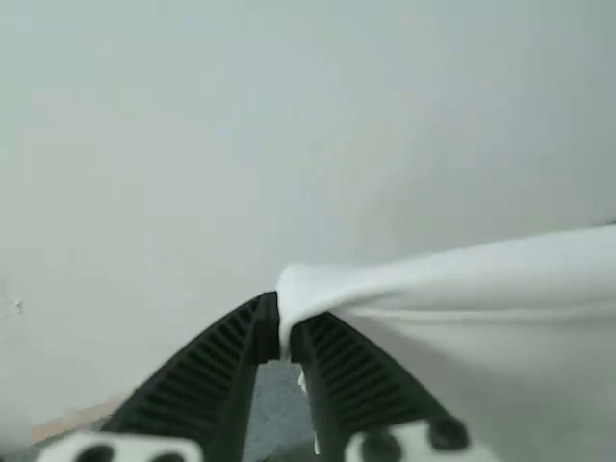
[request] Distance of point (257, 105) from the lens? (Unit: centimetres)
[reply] Depth: 39.1 centimetres.
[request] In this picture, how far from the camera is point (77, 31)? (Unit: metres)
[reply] 0.344 metres from the camera.
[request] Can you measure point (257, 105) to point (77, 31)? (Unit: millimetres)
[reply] Just about 151 millimetres.
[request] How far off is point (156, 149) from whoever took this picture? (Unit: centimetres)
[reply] 39.9 centimetres from the camera.
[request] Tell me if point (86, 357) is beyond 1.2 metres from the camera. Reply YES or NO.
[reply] NO
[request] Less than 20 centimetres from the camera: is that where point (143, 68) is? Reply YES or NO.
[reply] NO
